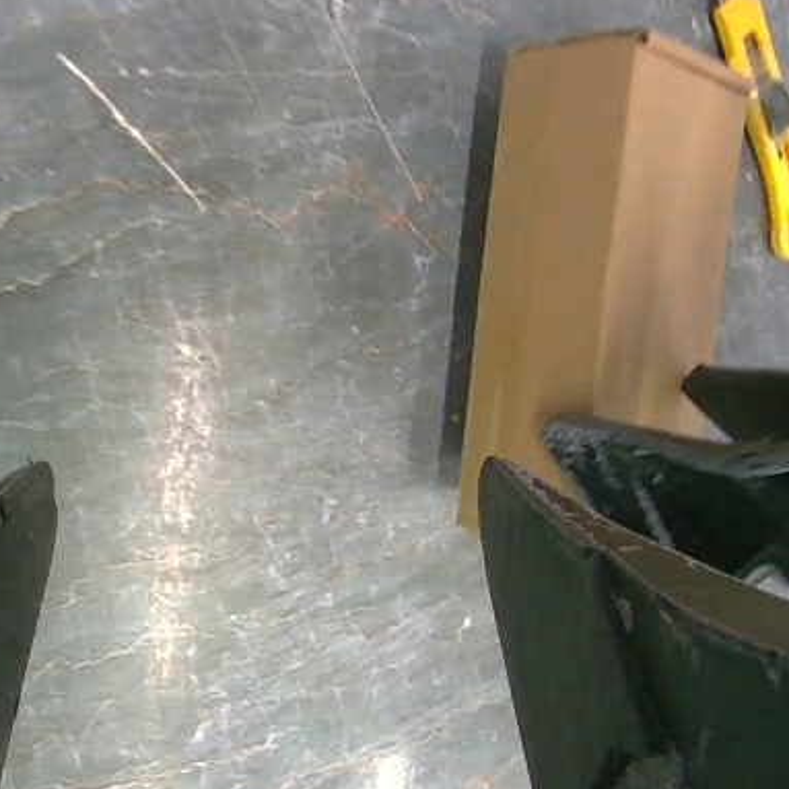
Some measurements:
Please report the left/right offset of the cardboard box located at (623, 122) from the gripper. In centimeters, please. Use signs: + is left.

-11.7

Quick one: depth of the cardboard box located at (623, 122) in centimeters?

26.4

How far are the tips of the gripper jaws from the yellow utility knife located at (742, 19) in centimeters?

33.9

